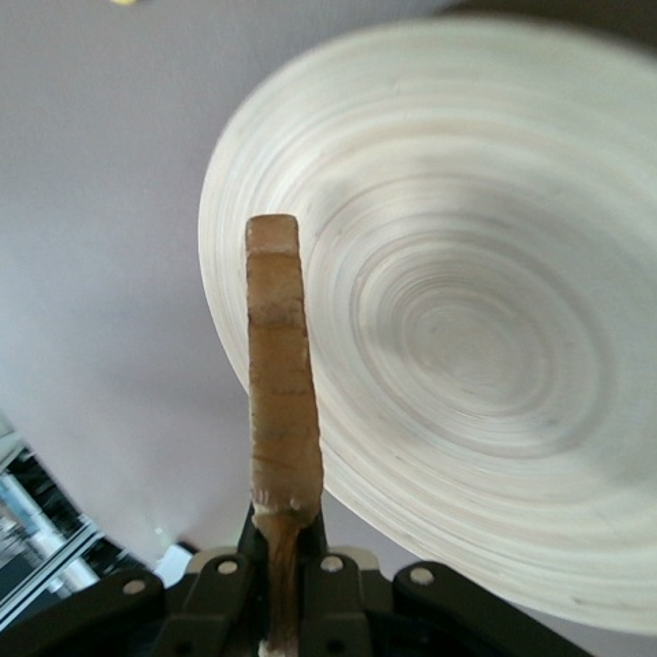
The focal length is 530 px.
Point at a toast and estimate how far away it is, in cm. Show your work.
Location: (279, 383)
Edges: (251, 436), (319, 434)
Size in pixels = √((319 − 251)² + (436 − 434)²) = 68 px
Actual size ≈ 1.9 cm
Distance from the camera = focal length × actual size / size in pixels = 530 × 1.9 / 68 = 14.8 cm
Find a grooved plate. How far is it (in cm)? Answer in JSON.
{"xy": [498, 342], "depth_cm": 23.3}
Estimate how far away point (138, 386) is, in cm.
57.3
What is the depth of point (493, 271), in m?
0.213
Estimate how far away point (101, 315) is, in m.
0.523
